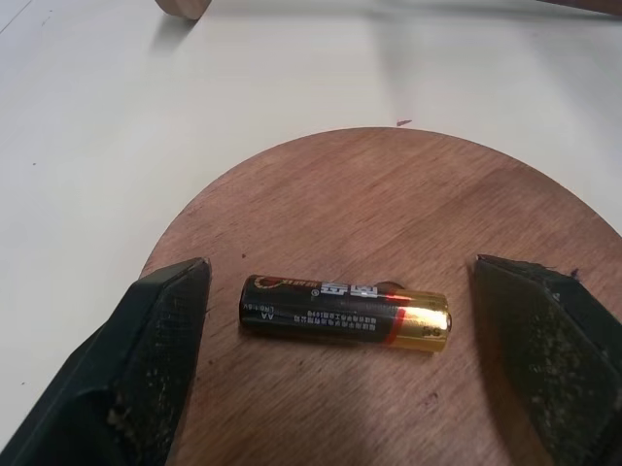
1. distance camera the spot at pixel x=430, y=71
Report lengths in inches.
6.6 in
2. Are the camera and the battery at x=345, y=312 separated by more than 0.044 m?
yes
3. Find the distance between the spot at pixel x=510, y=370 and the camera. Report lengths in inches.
3.3 in
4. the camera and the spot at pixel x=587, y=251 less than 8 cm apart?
no
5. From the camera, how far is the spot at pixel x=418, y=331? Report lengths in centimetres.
8.4 cm
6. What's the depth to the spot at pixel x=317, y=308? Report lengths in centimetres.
8.7 cm
